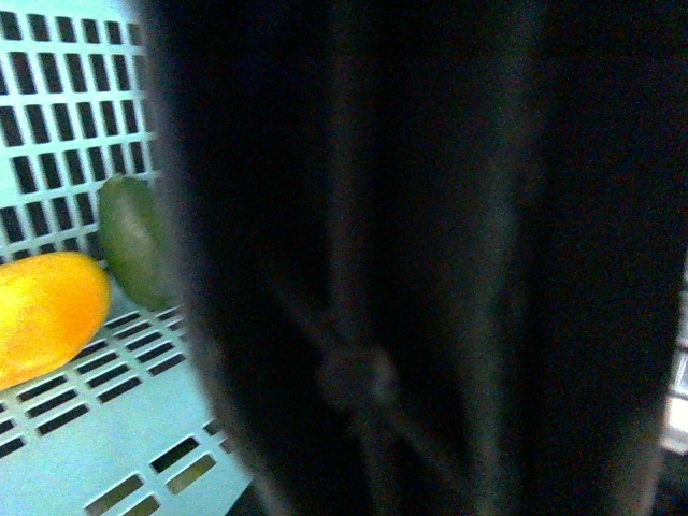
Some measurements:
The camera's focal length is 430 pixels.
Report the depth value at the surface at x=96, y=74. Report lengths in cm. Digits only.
25.2
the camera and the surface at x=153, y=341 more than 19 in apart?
Nope
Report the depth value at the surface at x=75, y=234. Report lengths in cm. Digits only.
26.8
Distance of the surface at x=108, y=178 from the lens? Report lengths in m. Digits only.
0.272
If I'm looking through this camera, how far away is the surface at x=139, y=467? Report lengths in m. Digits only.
0.204
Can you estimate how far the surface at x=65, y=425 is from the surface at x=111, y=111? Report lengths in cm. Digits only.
18.3
